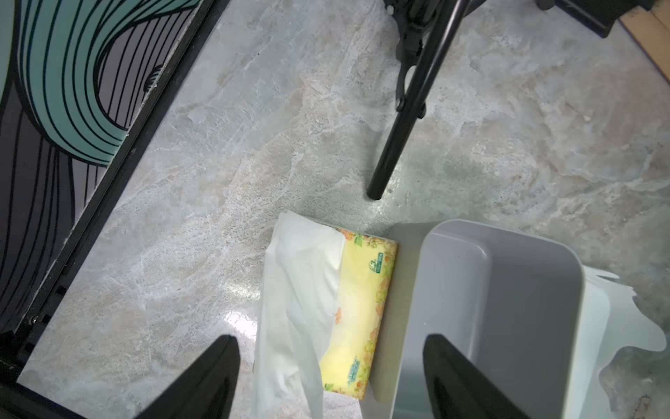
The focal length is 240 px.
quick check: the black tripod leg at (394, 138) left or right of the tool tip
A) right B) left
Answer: A
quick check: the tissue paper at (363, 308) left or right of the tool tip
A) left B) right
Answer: B
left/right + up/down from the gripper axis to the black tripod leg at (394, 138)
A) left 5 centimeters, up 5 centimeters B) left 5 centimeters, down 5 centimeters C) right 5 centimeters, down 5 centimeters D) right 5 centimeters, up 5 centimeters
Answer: D
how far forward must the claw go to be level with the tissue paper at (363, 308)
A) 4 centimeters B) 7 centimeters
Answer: B
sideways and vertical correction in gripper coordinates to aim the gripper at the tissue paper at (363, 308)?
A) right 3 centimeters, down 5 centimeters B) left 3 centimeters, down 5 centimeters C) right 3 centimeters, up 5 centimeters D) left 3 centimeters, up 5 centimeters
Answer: A
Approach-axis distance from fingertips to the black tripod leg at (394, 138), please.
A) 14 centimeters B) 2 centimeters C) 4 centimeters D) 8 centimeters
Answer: A
